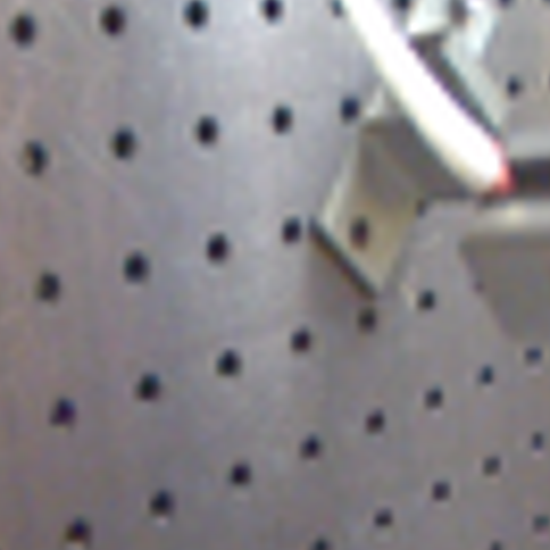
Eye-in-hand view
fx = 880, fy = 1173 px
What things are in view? A grey perforated surface, an angled metal piece, a white rod-like part with a reddish tip, and other grey parts.
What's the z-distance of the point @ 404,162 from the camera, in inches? 10.4 in
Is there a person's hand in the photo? No, there is no hand in view.
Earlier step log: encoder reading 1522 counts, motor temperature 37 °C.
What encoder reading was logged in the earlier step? The logged encoder reading was 1522 counts.
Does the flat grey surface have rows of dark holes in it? Yes, it does.
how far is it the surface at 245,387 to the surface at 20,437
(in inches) 2.6 in
